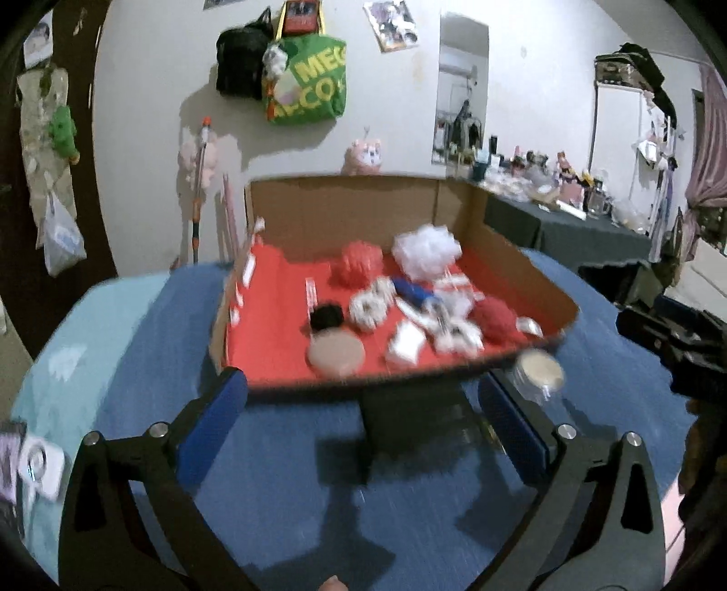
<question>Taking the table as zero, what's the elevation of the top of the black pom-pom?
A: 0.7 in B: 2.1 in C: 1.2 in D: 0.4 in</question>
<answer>C</answer>
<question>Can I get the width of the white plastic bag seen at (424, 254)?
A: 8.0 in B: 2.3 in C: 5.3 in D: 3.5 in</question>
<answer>D</answer>
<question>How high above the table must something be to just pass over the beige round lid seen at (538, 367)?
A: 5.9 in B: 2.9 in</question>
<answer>B</answer>
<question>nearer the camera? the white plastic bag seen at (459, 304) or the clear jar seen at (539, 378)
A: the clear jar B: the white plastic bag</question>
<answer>A</answer>
